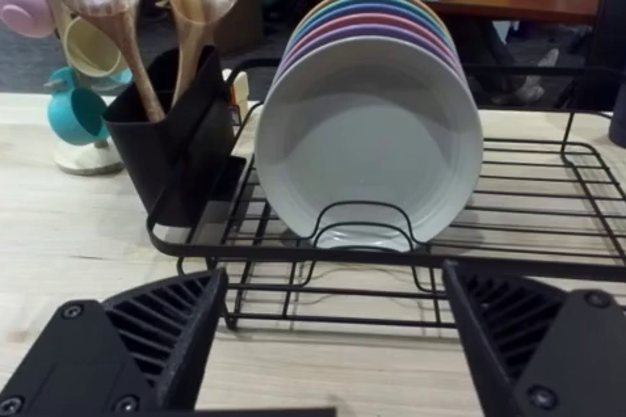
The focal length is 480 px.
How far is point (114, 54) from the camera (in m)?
0.473
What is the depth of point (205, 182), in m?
0.413
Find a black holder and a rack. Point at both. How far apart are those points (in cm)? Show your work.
Black holder: at (175, 150), depth ≈ 35.6 cm
Rack: at (557, 224), depth ≈ 45.1 cm
Offset across the image ≈ 33.3 cm
Depth offset = 45.1 - 35.6 = 9.5 cm
Distance = √(offset across the image² + depth offset²) = √(33.3² + 9.5²) = 34.6 cm
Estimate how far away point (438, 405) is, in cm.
31.1
